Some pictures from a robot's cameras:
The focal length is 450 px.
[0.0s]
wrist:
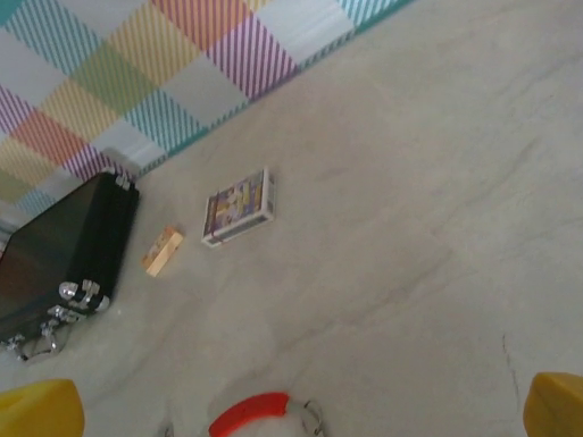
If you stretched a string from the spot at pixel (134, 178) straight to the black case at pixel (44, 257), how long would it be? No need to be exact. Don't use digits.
Two hundred fifteen millimetres.
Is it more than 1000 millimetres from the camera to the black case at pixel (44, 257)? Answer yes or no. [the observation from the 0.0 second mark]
No.
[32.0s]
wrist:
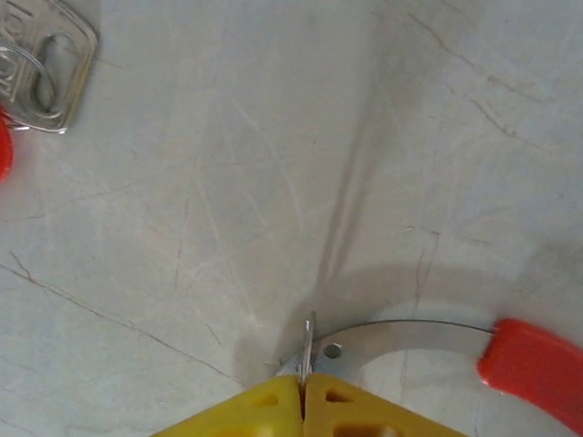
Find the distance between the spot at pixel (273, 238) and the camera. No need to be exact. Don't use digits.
Ninety-five millimetres.
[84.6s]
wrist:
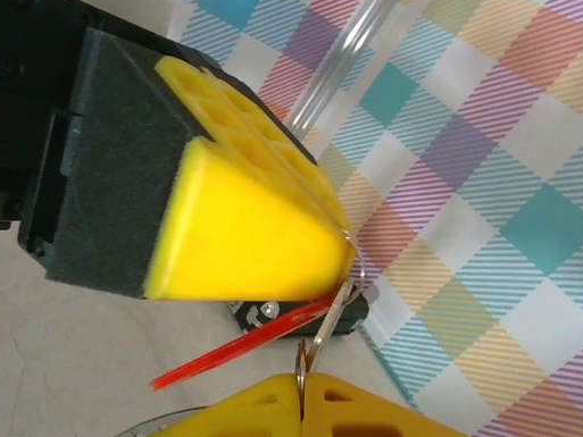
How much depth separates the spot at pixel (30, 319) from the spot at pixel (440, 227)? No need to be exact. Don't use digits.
Two hundred seventy-eight millimetres.
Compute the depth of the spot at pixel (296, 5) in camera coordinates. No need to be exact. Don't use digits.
Seven hundred forty-three millimetres.
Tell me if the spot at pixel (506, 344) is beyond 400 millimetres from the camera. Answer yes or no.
Yes.
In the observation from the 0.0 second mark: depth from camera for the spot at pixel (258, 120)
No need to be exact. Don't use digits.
Five hundred sixty-four millimetres.
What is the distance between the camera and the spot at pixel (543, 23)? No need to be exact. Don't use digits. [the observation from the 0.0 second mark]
Three hundred fifty-four millimetres.
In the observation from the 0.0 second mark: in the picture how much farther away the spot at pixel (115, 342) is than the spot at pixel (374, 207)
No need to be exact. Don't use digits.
One hundred fifty millimetres.
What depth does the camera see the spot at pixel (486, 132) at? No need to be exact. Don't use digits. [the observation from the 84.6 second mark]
Six hundred forty-eight millimetres.
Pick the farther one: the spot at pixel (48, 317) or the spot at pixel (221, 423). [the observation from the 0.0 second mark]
The spot at pixel (48, 317).
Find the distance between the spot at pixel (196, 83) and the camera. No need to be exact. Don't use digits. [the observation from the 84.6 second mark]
One hundred five millimetres.
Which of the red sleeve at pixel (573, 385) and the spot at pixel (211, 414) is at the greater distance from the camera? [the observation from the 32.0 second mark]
The red sleeve at pixel (573, 385).
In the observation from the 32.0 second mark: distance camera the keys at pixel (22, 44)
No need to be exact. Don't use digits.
Eighty-three millimetres.
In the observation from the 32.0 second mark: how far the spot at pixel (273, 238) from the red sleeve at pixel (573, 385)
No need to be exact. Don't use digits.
Seventy-eight millimetres.
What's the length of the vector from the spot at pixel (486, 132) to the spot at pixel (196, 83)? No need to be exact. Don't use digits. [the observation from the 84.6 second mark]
Six hundred thirty-one millimetres.
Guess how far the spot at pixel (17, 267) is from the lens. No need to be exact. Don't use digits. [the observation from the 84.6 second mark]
Four hundred thirty-four millimetres.
